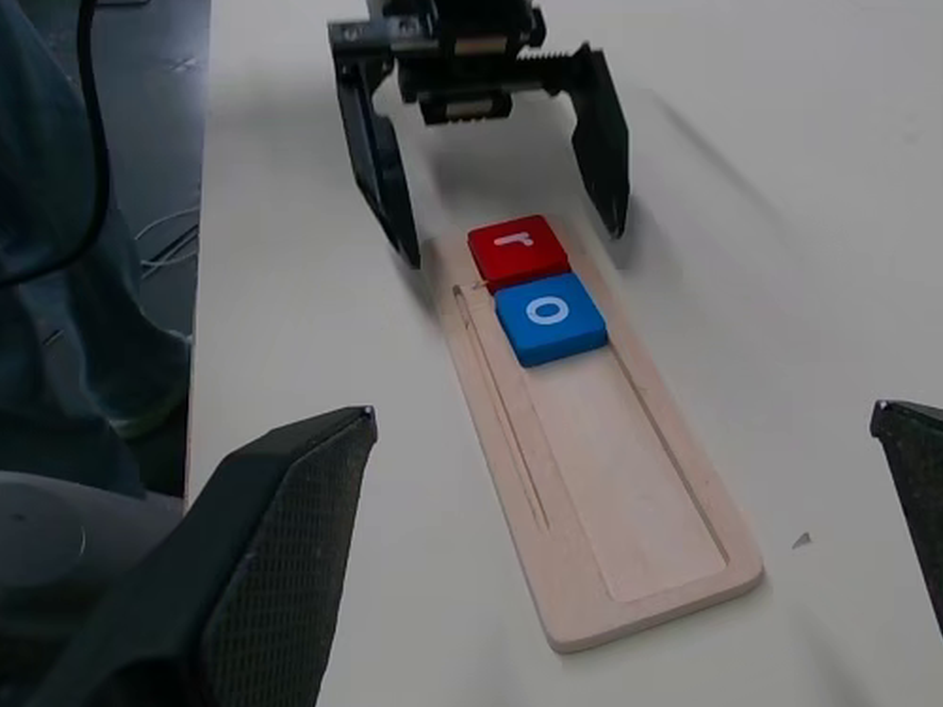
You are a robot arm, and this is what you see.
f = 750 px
<question>I need the width of the blue block seen at (551, 317). (in inches) Just the number.</question>
<answer>1.3</answer>
<question>How wide is the red tile seen at (517, 251), for grasping purposes in inches? Just the number.</question>
<answer>1.2</answer>
<question>The red tile seen at (517, 251) or the long pale wooden tray seen at (630, 538): which one is nearer the camera?</question>
<answer>long pale wooden tray</answer>
<question>Depth reading at the blue block seen at (551, 317) in inches? Just the number.</question>
<answer>9.9</answer>
